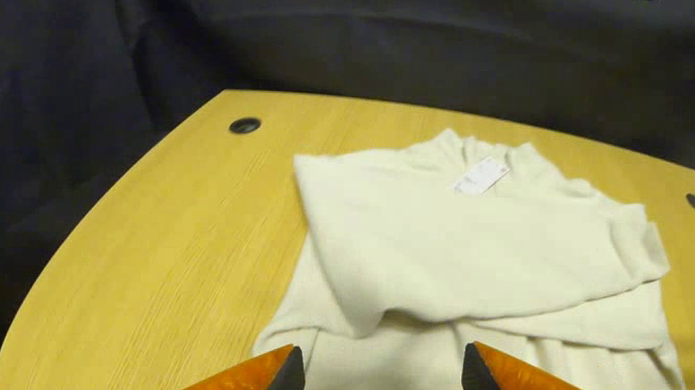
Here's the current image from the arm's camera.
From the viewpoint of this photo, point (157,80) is 0.623m away.
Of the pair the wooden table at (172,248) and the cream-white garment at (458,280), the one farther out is the wooden table.
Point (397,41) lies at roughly 0.475m from the camera.
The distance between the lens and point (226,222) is 0.353m.
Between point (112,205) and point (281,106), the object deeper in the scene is point (281,106).
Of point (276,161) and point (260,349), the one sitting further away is point (276,161).
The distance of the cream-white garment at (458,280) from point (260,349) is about 0.176m.
